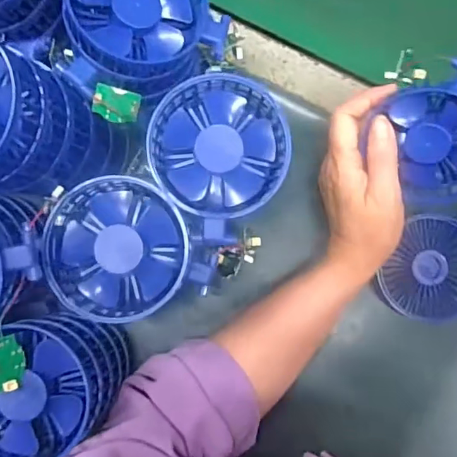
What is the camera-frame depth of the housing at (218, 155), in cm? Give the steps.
Opposite edges: (216, 72), (216, 221)
Physical size parallel to the image plane ~ 9.9 cm
Size in the image = 221 - 72 = 149 px
Focal length ~ 490 px
Distance = focal length * physical size / size in the image = 490 * 9.9 / 149 = 32.6 cm
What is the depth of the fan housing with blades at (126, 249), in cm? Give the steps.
Opposite edges: (41, 249), (191, 249)
Physical size parallel to the image plane ~ 9.9 cm
Size in the image = 191 - 41 = 150 px
Distance = focal length * physical size / size in the image = 490 * 9.9 / 150 = 32.3 cm
